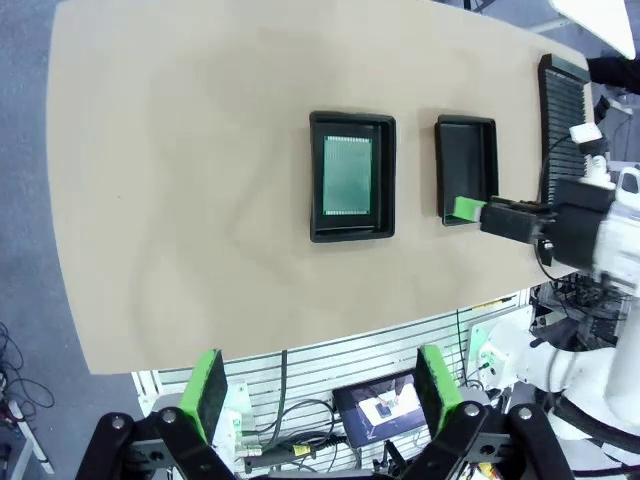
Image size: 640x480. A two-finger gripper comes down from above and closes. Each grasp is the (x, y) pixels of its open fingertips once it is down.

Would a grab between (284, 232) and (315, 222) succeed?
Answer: No

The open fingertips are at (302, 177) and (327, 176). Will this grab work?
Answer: Yes

